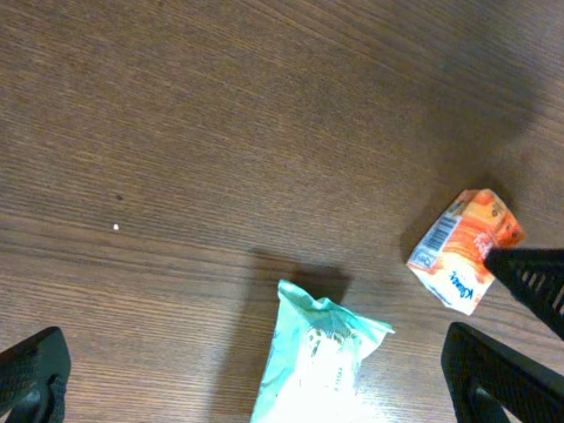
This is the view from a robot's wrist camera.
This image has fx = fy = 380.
How far does the point at (304, 242) lie from the point of view of this shot? Answer in a sentence. -> I'd estimate 9.9 inches.
Depth reading at the point at (81, 342)? Tell me briefly. -> Depth: 8.2 inches.
How far is the point at (38, 84) from where the picture was taken? Answer in a sentence. -> It's 7.3 inches away.
Camera distance of the point at (263, 112)? Tell me briefly. -> 9.0 inches, roughly.
how far away is the point at (240, 106) from the camera in this shot
Answer in a sentence. -> It's roughly 8.8 inches from the lens.
depth of the point at (87, 230)
Tell me briefly. -> Maybe 8.0 inches.
